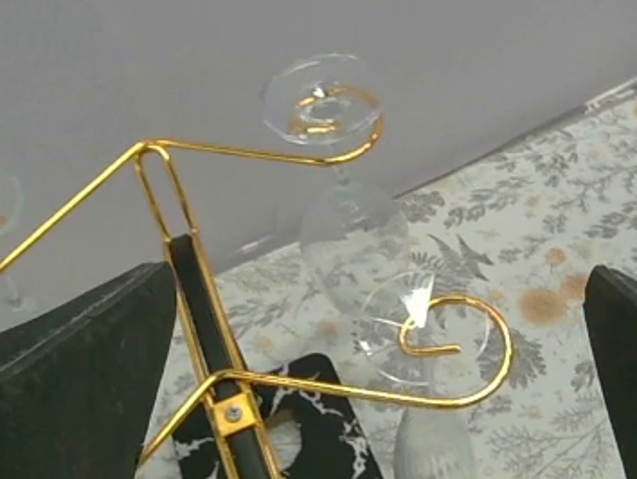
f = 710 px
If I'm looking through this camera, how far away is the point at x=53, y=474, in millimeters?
It's about 102 mm away.
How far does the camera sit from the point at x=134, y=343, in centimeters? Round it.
Approximately 13 cm.
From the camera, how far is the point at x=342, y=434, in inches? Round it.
22 in from the camera.
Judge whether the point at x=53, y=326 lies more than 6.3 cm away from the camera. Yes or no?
Yes.
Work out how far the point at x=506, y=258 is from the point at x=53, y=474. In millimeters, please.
Just about 597 mm.
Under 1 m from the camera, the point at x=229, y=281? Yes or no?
Yes.
